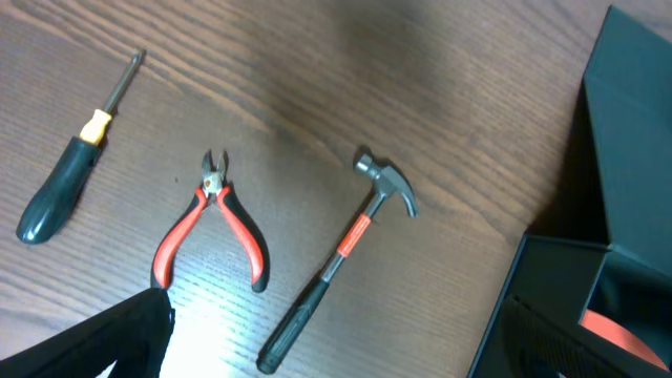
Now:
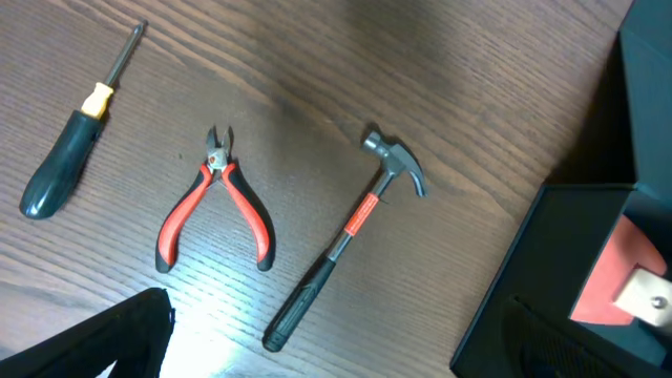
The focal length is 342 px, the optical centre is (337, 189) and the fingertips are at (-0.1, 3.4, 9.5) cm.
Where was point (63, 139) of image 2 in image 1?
[61, 165]
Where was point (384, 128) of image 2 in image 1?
[376, 151]
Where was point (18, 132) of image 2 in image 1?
[16, 158]
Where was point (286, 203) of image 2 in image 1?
[280, 224]
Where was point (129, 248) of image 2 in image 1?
[124, 271]
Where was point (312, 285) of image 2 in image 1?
[306, 306]
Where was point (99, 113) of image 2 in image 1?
[97, 140]
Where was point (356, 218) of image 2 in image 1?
[349, 239]
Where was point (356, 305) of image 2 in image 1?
[349, 325]
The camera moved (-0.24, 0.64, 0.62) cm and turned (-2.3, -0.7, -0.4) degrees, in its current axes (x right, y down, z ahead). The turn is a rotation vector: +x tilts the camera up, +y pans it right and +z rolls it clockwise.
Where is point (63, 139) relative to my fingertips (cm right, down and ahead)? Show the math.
In image 1: (61, 165)
Lens distortion: small
With the camera's turn undone = (61, 165) rotated by (2.3, 0.7, 0.4) degrees = (67, 150)
Parallax in y = 150 − 139 = 11 px
Pixels from centre = 150 − 189 = -39 px
Depth = (focal length × move down − pixels from centre × move ahead) / parallax = (342 × 0.64 − (-39) × 0.62) / 11 = (218.88 − (-24.18)) / 11 = 243.06 / 11 = 22.1 cm
Right of the camera ≈ -18.0 cm
Down from the camera ≈ -3.3 cm
Offset = (right, down, depth) − fingertips = (-18.0, -3.3, 22.1) − (-0.1, 3.4, 9.5) = (-17.9, -6.7, 12.6) cm
Is that point where the fingertips would close? no
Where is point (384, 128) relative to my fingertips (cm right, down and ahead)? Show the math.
In image 1: (376, 151)
Lens distortion: small
With the camera's turn undone = (376, 151) rotated by (2.3, 0.7, 0.4) degrees = (381, 137)
Parallax in y = 137 − 128 = 9 px, too small to triangulate
Estimated depth ≈ 27.5 cm
Right of the camera = (x − centre x) × depth / focal length = (384 − 337) × 27.5 / 342 = 3.8 cm
Down from the camera = (y − centre y) × depth / focal length = (128 − 189) × 27.5 / 342 = -4.9 cm
Offset = (right, down, depth) − fingertips = (3.8, -4.9, 27.5) − (-0.1, 3.4, 9.5) = (3.9, -8.3, 18.0) cm
Is that point where the fingertips would close? no
